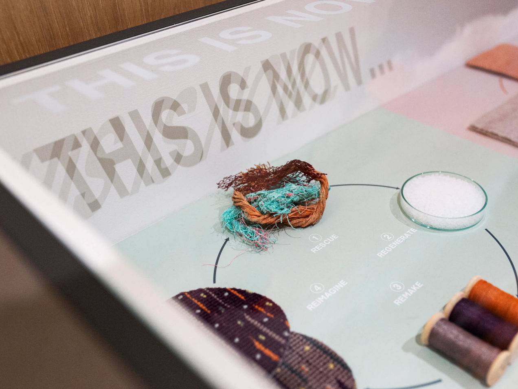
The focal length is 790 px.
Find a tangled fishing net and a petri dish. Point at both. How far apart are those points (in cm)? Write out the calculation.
Tangled fishing net: pixel (274, 200), depth: about 84.3 cm
Petri dish: pixel (442, 200), depth: about 87.7 cm
Difference across the image: about 18.6 cm
Depth difference = 87.7 - 84.3 = 3.4 cm
Distance = sqrt(difference across the image^2 + depth difference^2) = sqrt(18.6^2 + 3.4^2) = 18.9 cm
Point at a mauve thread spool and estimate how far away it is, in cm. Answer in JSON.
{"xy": [466, 349], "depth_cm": 69.8}
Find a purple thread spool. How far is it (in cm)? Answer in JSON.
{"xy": [486, 324], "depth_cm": 71.3}
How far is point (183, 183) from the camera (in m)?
0.876
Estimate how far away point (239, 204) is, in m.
0.843
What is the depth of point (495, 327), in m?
0.710
